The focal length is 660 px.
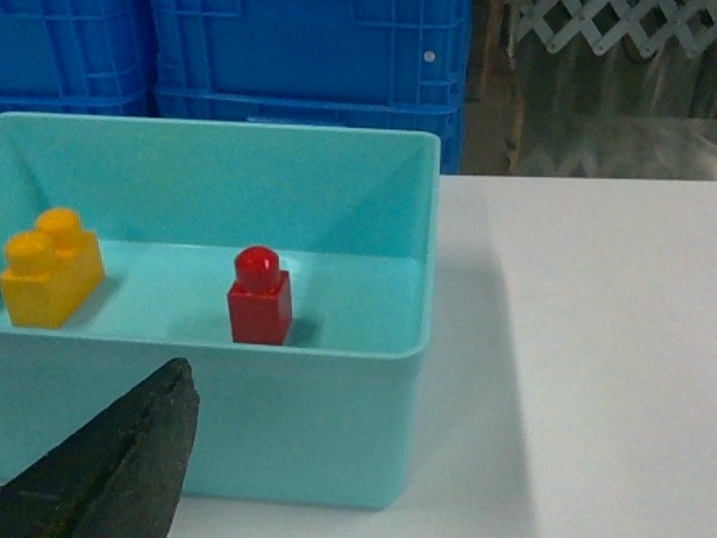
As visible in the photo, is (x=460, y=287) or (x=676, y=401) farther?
(x=460, y=287)

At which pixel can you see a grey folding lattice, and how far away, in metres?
(662,12), 1.382 metres

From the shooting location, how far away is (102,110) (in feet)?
2.158

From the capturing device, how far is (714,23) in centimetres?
136.7

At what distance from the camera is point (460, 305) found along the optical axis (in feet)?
1.460

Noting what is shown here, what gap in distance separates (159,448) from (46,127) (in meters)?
0.450

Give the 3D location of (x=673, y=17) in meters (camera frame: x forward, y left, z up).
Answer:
(1.366, -0.692, 0.554)

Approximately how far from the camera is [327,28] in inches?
24.23

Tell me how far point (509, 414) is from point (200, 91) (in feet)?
1.546

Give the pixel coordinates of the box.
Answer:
(200, 437)

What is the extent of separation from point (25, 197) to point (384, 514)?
355mm

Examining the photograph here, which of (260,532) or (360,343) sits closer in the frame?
(260,532)

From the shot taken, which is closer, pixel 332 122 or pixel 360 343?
pixel 360 343

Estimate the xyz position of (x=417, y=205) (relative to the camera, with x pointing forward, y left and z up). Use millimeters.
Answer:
(466, -43, 45)

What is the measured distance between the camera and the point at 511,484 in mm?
324

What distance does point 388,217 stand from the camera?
1.563ft

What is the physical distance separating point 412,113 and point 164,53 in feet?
0.836

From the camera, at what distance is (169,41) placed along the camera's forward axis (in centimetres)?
65.3

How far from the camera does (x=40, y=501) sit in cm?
7.2
